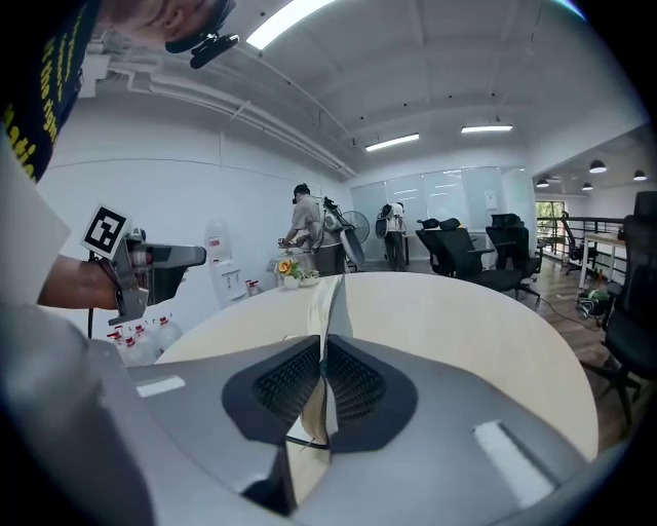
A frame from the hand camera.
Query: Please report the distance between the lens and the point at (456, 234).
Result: Maybe 1.4 meters.
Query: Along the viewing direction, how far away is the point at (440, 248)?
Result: It's about 1.7 meters away.
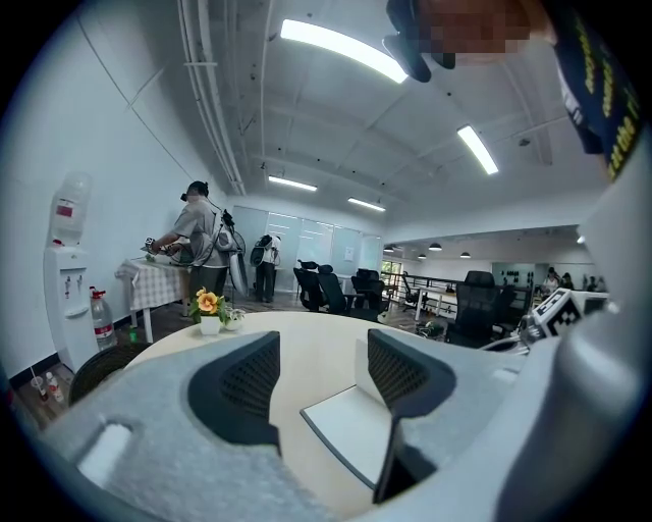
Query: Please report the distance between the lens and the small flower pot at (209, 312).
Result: Maybe 0.4 meters.
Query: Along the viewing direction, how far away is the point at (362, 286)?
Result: It's about 2.3 meters away.
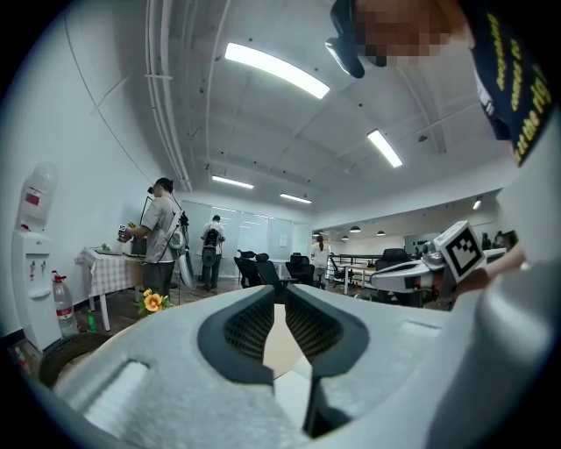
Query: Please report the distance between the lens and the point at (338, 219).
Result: Maybe 4.8 meters.
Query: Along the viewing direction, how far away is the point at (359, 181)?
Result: It's about 4.3 meters away.
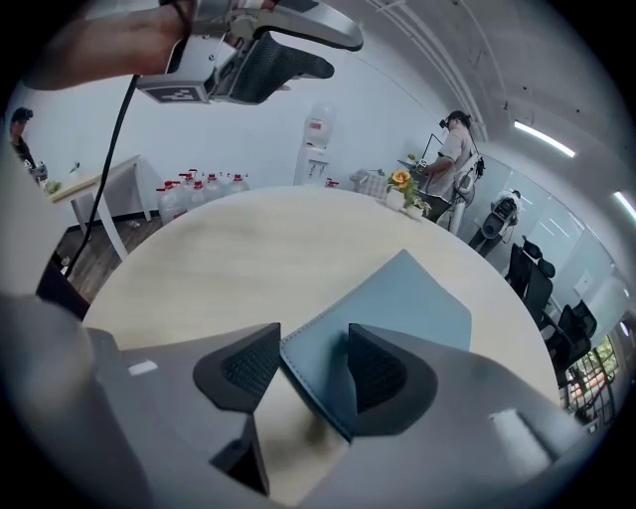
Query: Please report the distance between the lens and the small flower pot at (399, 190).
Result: Maybe 0.5 meters.
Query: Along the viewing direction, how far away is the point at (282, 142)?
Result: It's about 1.4 meters away.
